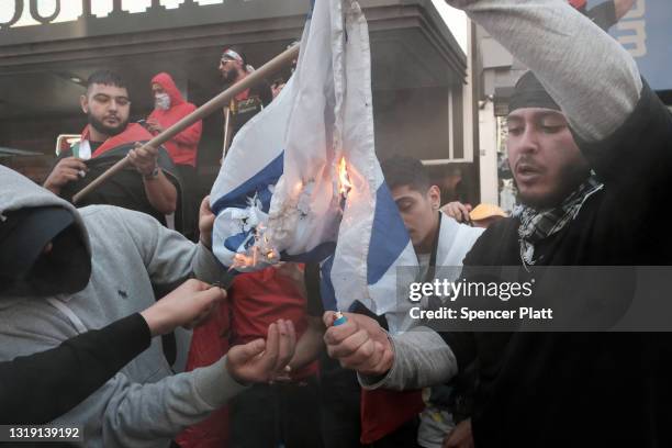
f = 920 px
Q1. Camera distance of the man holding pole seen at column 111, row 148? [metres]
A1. 3.704 metres

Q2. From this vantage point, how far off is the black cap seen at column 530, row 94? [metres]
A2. 2.685 metres

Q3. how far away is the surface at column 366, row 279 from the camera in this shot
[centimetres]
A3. 273.7 centimetres

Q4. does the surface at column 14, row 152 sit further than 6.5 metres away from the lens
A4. no

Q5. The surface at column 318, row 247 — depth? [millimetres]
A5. 2961 millimetres

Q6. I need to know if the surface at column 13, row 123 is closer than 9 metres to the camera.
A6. yes

